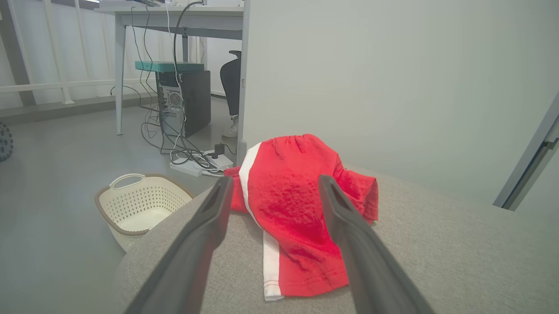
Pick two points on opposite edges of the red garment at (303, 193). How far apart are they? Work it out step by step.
Real size ≈ 22.6 cm
Endpoints: (283, 137), (337, 287)
Apparent size = √((337 - 283)² + (287 - 137)²) = 159 px
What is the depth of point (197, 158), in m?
1.273
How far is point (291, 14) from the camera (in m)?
0.714
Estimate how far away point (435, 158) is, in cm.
68.3
